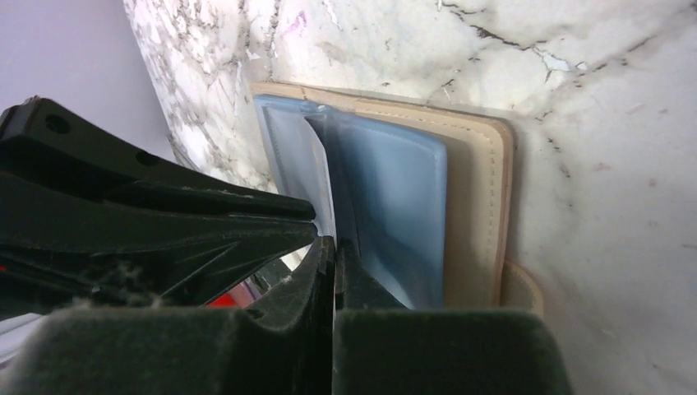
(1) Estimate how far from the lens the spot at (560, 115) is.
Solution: 0.073 m
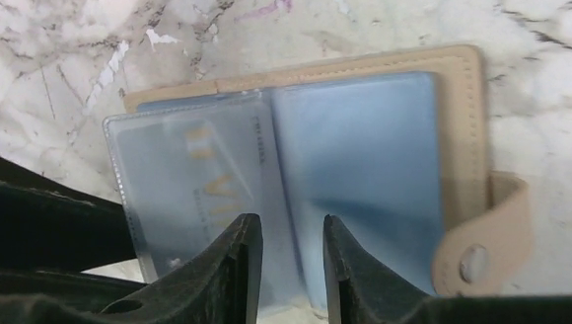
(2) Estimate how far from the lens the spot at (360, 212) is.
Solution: 0.149 m
